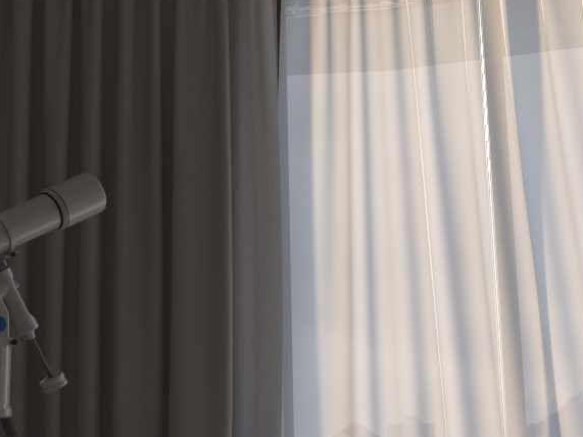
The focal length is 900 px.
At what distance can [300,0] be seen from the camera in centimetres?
324

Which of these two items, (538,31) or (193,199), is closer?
(193,199)

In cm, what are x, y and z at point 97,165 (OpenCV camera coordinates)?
(-63, -17, 297)

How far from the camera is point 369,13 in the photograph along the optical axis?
10.6ft

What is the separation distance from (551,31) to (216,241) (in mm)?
1481

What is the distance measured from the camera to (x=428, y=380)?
2.92m

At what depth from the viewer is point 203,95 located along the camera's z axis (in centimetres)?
309

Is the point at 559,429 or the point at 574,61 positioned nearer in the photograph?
the point at 559,429

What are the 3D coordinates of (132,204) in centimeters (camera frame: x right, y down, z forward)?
(-52, -4, 296)

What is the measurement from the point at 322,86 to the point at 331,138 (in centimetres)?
21

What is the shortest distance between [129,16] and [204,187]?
653 mm

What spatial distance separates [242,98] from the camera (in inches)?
122

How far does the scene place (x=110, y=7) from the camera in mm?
3204

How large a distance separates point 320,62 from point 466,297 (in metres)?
0.98

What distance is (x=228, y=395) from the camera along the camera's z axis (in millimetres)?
2754

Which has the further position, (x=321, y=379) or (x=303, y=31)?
(x=303, y=31)

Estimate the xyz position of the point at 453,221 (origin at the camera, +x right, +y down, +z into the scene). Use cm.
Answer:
(56, 1, 307)

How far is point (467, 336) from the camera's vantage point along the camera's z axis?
2.98 meters

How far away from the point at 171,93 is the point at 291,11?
521 millimetres

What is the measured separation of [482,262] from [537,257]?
230 millimetres

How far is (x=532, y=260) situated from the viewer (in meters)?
3.04
